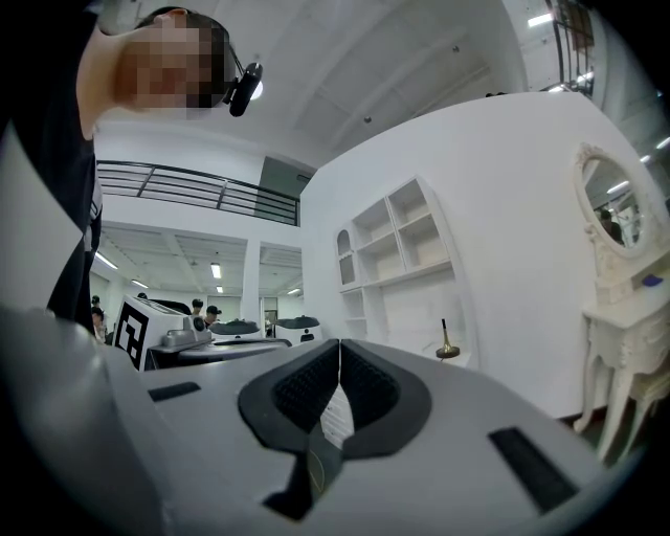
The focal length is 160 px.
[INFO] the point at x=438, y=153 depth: 104 cm
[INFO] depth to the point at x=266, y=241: 251 cm
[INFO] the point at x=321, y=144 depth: 413 cm
